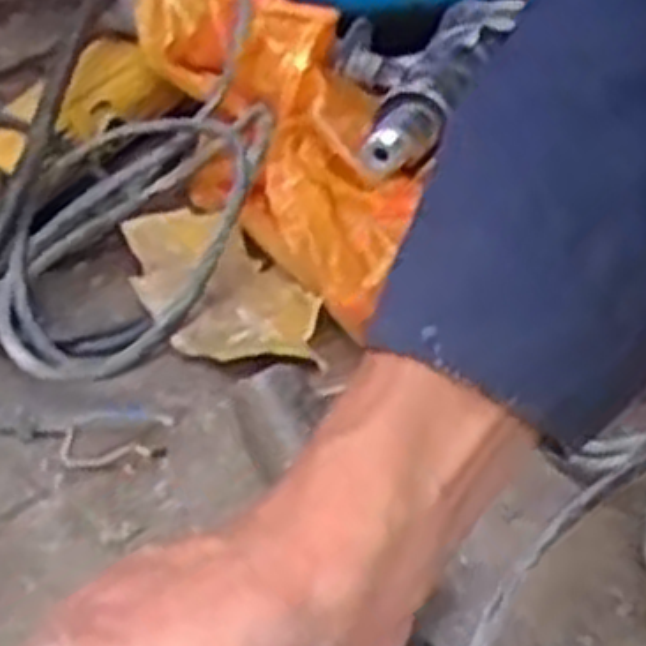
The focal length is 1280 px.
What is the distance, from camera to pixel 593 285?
345 millimetres

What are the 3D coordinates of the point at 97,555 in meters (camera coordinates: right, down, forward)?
(-0.105, 0.108, 0.587)

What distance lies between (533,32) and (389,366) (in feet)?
0.32

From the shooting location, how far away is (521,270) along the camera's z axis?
1.121 ft

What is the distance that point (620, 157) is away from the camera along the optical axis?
34.3 centimetres

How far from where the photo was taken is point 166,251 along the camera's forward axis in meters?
0.74

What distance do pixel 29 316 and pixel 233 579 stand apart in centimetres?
39.9

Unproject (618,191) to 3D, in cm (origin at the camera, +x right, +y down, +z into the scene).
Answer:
(7.7, -3.4, 34.5)

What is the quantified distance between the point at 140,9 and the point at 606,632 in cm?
46.6

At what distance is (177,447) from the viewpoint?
25.35 inches

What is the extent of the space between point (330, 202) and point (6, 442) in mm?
219

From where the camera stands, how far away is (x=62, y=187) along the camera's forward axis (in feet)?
2.45

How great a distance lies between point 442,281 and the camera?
0.34 meters

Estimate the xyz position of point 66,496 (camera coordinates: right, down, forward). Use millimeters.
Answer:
(-125, 84, 611)

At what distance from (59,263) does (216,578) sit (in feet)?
1.47

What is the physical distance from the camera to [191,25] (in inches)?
31.29

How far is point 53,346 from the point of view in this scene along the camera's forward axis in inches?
26.93

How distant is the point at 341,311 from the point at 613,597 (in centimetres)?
19.6
